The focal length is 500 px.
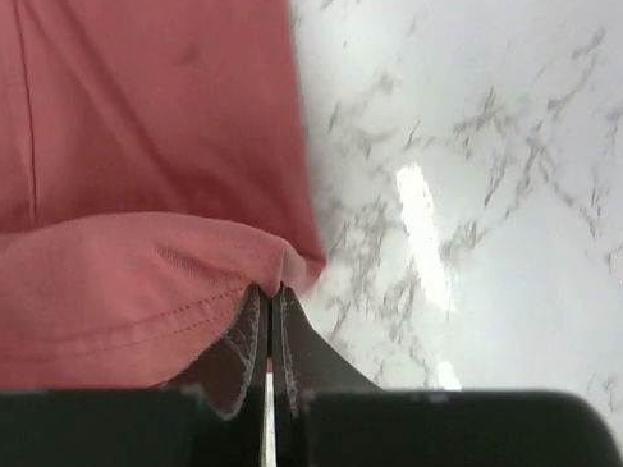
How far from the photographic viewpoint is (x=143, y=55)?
0.781 ft

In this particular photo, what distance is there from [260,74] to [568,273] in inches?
6.98

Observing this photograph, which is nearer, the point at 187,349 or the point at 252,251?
the point at 252,251

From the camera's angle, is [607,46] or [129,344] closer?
[129,344]

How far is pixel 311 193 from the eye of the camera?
251 mm

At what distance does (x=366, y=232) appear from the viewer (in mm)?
253

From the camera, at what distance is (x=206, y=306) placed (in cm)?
17.0

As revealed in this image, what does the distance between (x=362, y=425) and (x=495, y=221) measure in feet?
0.762

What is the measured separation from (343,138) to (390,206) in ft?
0.133

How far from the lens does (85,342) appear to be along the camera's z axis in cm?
19.8

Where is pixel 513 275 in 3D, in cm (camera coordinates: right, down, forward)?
(9.9, 2.1, 25.2)

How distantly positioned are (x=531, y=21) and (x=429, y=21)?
0.149 feet

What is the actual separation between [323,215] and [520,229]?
95 millimetres

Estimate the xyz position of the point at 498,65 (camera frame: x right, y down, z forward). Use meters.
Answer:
(0.086, -0.077, 0.235)

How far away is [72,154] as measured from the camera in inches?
9.73

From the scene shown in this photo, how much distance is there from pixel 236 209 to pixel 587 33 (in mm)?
180

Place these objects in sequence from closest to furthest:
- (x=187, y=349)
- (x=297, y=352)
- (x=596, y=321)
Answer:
(x=297, y=352), (x=187, y=349), (x=596, y=321)

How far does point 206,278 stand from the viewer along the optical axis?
0.163 m

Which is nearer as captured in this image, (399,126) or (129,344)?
(129,344)

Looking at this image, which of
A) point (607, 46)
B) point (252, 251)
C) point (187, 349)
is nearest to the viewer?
point (252, 251)

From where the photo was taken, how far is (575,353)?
25.7 centimetres

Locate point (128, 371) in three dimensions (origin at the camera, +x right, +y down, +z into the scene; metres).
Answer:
(-0.074, 0.056, 0.197)

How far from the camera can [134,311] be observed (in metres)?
0.188
